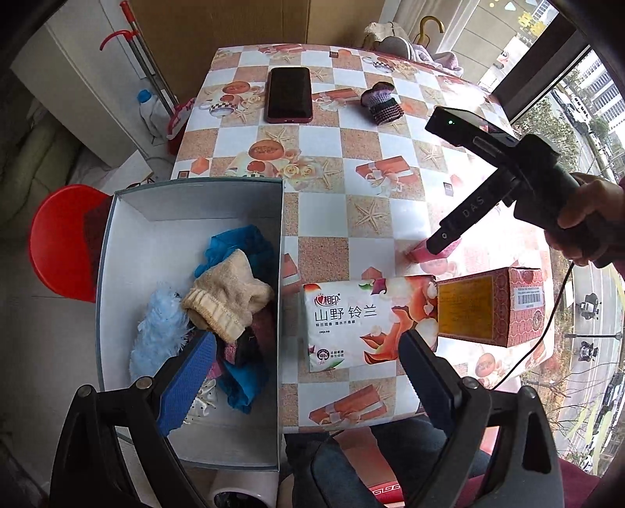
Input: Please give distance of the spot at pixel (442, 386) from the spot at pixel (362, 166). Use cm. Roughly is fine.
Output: about 33 centimeters
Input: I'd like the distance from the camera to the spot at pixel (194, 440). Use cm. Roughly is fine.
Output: about 20 centimeters
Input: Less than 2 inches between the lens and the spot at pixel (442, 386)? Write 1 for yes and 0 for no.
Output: 0
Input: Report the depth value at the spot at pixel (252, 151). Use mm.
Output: about 329 millimeters
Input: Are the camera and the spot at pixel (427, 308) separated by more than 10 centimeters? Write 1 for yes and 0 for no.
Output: 1
